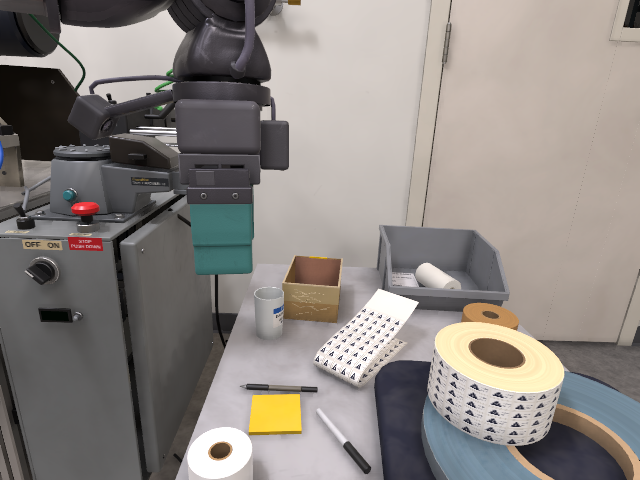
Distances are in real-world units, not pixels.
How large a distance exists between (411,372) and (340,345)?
0.15 m

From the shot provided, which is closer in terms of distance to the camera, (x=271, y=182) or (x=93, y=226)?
(x=93, y=226)

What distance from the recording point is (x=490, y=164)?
151.5 cm

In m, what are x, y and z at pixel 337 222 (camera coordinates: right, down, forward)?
(0.068, -0.068, 1.586)

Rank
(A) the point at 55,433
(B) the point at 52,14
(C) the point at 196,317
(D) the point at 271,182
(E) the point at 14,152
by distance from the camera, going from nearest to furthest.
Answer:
(B) the point at 52,14, (A) the point at 55,433, (E) the point at 14,152, (C) the point at 196,317, (D) the point at 271,182

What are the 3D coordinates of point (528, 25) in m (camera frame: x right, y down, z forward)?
(0.702, -0.723, 1.367)

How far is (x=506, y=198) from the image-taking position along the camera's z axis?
5.109ft

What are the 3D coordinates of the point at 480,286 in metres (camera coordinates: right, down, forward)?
(0.472, 0.137, 1.193)

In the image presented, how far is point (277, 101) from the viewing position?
4.725 ft

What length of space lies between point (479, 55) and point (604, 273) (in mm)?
1024

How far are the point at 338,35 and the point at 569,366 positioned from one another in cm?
152.8

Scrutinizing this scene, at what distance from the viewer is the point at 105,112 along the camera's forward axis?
11.71 inches

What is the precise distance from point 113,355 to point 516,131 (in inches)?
57.31

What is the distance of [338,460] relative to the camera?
1.987 ft

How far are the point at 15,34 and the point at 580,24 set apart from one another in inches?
63.53

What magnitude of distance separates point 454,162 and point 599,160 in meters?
0.54

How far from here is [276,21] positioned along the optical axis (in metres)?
1.36

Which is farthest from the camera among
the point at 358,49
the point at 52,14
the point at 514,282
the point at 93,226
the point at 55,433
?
the point at 514,282

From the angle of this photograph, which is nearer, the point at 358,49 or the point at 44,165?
the point at 44,165

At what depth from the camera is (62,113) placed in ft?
3.18

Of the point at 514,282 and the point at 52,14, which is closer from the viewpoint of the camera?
the point at 52,14

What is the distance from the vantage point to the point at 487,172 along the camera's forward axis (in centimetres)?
152.4

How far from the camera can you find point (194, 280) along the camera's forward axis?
92.3cm
